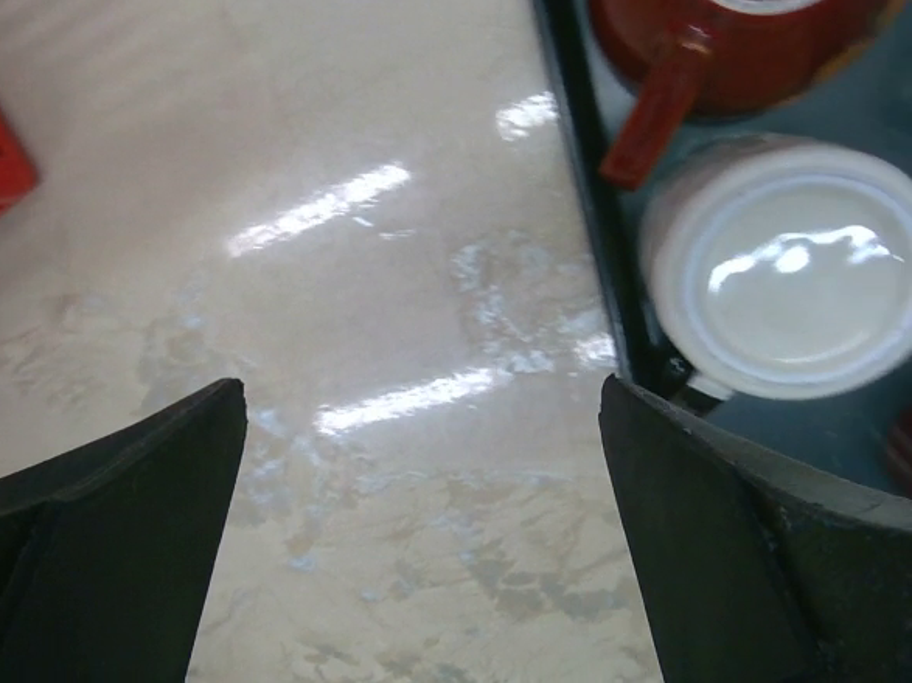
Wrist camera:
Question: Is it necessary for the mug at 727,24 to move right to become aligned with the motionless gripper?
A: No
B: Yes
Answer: A

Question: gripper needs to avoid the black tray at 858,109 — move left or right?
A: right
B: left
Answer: B

